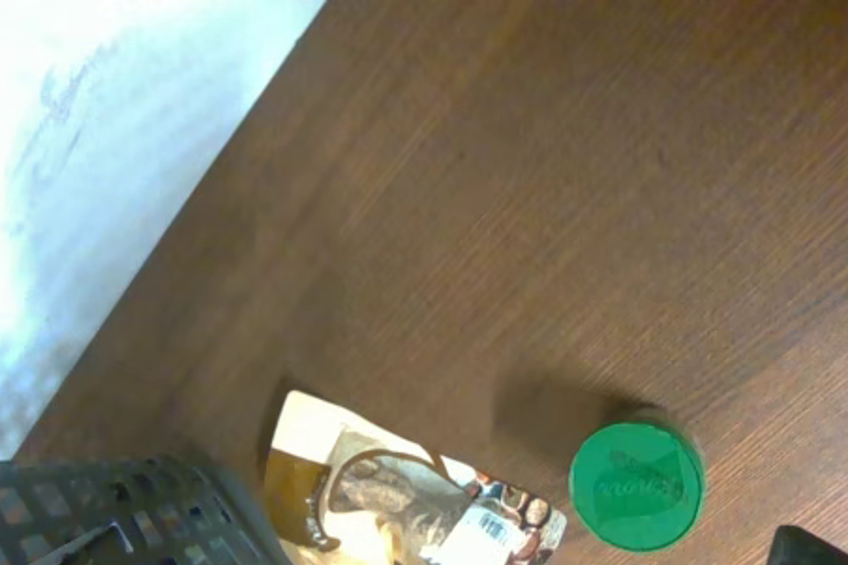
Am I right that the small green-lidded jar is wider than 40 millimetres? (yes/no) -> Yes
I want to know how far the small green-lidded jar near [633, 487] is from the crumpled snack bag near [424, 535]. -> 148 millimetres
